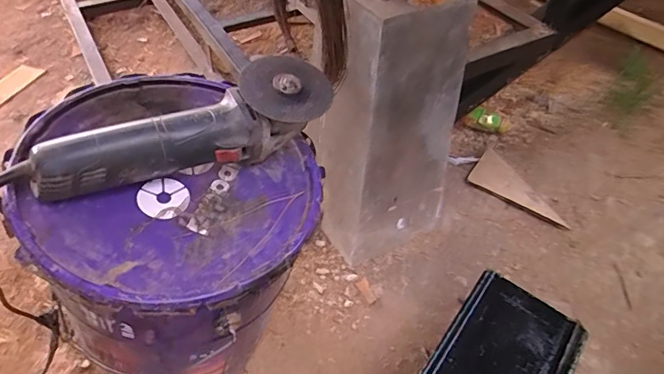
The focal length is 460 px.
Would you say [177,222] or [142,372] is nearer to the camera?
[177,222]

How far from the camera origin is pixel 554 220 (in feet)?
3.319

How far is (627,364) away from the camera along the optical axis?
80.0cm

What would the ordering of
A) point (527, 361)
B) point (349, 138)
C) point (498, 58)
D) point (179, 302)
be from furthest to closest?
point (498, 58) > point (349, 138) > point (527, 361) > point (179, 302)

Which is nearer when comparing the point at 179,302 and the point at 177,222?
the point at 179,302

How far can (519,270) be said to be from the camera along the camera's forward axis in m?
0.914

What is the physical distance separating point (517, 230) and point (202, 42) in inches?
37.91

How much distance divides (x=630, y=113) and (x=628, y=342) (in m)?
0.859

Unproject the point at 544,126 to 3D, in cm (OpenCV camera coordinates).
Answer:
(59.1, -16.7, 128.2)

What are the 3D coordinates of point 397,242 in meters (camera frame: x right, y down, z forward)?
(0.130, 0.110, 0.911)

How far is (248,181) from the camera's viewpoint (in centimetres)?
50.0

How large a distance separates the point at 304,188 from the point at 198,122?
0.434 feet

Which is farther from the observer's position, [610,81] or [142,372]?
[610,81]

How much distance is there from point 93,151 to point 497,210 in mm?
847

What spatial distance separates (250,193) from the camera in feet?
1.616

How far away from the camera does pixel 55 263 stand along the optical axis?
1.242 ft

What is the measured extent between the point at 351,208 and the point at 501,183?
0.445 metres

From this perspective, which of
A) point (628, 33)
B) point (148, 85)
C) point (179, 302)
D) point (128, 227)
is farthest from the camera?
point (628, 33)

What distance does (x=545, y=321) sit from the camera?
2.174 ft

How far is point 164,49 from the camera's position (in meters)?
1.411

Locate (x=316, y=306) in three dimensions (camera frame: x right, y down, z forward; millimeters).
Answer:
(-27, 209, 805)

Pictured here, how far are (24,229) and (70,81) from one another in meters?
1.030

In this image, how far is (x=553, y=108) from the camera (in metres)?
1.339
